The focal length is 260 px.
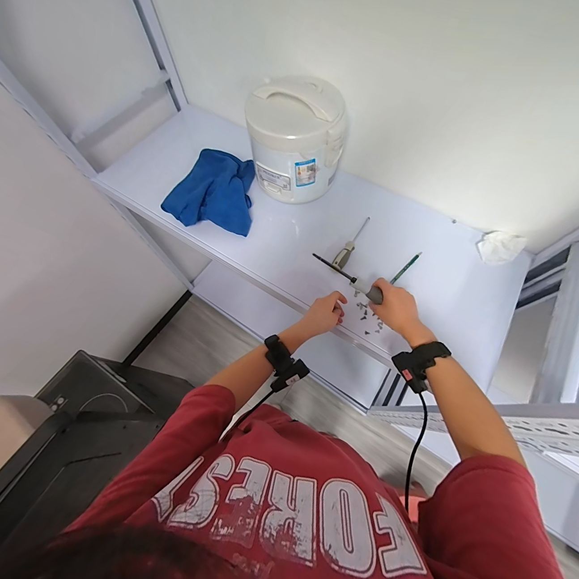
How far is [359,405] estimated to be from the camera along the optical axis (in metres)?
1.239

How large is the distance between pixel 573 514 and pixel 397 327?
138.3 centimetres

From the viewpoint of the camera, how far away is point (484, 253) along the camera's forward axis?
602mm

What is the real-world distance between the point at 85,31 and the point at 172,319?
122.6cm

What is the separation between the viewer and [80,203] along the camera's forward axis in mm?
802

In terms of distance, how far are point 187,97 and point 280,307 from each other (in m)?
1.050

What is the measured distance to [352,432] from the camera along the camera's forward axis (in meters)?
1.296

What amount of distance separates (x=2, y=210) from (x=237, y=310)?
3.445 feet

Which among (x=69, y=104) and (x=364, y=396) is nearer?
(x=69, y=104)

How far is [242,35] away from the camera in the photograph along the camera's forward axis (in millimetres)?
798

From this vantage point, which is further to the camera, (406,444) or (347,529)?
(406,444)

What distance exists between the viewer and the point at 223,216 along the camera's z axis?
0.616 m

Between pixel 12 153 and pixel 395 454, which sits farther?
pixel 395 454

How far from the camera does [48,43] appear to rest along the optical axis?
565 mm

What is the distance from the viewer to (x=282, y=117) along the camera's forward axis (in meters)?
0.538

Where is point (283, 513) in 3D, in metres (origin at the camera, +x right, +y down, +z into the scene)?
(-0.005, 0.192, 0.224)

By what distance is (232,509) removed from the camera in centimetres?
21.9

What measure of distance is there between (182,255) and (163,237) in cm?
17.6

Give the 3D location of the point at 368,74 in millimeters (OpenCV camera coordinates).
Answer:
(194, -531, 643)

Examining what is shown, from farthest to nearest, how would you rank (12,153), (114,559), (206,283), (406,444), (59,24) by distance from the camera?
(206,283), (406,444), (59,24), (12,153), (114,559)

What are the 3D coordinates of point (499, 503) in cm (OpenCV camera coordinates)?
(19.9, 20.4, 24.8)

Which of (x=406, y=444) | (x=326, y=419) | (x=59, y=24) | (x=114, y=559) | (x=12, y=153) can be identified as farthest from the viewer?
(x=326, y=419)

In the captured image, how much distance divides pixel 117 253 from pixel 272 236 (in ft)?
2.313
